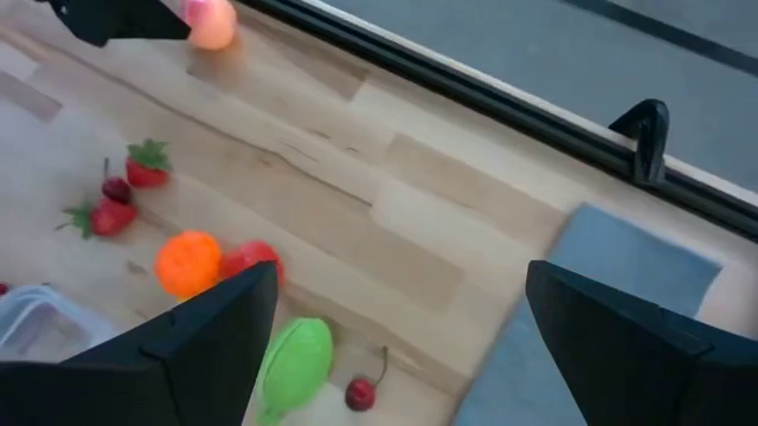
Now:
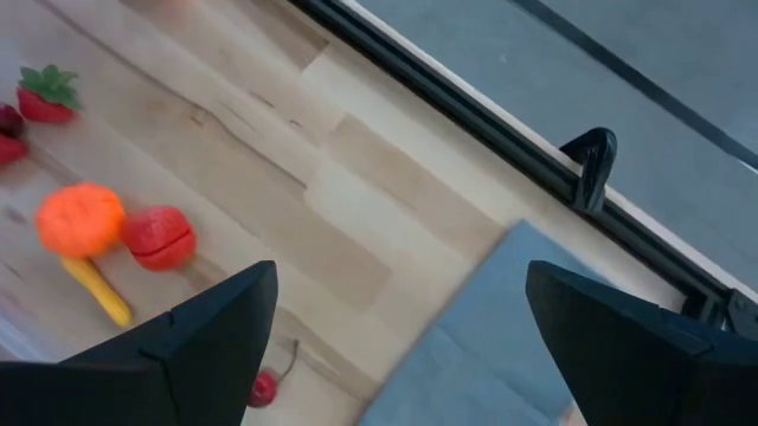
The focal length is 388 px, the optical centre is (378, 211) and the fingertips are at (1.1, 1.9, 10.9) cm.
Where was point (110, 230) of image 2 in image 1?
[212, 268]
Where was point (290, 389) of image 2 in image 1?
[388, 392]
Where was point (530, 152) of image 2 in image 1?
[578, 136]
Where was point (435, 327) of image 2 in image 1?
[514, 319]
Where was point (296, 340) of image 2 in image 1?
[385, 346]
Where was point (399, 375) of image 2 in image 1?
[487, 369]
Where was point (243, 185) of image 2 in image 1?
[315, 212]
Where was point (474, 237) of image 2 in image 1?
[539, 227]
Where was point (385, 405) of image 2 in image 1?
[477, 401]
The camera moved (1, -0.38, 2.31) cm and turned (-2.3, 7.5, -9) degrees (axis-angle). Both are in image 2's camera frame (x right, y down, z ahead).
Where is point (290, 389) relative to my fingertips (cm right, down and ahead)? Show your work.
Same point in image 1: (388, 392)
Lens distortion: small
With the camera's turn undone = (388, 392) rotated by (2.3, -7.5, 9) degrees = (310, 370)
Disparity in x = 310 - 290 = 20 px
Pixels from centre = 310 - 378 = -68 px
Depth = (focal length * move right - pixels from centre * move ahead) / disparity = (388 * 1 - (-68) * 2.31) / 20 = (388 - (-157.08)) / 20 = 545.08 / 20 = 27.3 cm
Right of the camera = (x - centre x) * depth / focal length = (290 - 378) * 27.3 / 388 = -6.2 cm
Down from the camera = (y - centre y) * depth / focal length = (389 - 211) * 27.3 / 388 = 12.5 cm
From the fingertips = (right, down, depth) - fingertips = (-6.2, 12.5, 27.3) - (1.1, 1.9, 10.9) = (-7.3, 10.6, 16.4) cm
Between the fingers? no
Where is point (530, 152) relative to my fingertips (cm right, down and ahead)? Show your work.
Same point in image 1: (578, 136)
Lens distortion: small
With the camera's turn undone = (578, 136) rotated by (2.3, -7.5, 9) degrees = (528, 151)
Disparity in x = 528 - 530 = -2 px, too small to triangulate
Depth ~ 33.5 cm
Right of the camera = (x - centre x) * depth / focal length = (530 - 378) * 33.5 / 388 = 13.1 cm
Down from the camera = (y - centre y) * depth / focal length = (152 - 211) * 33.5 / 388 = -5.1 cm
From the fingertips = (right, down, depth) - fingertips = (13.1, -5.1, 33.5) - (1.1, 1.9, 10.9) = (12.0, -7.0, 22.6) cm
Between the fingers? no
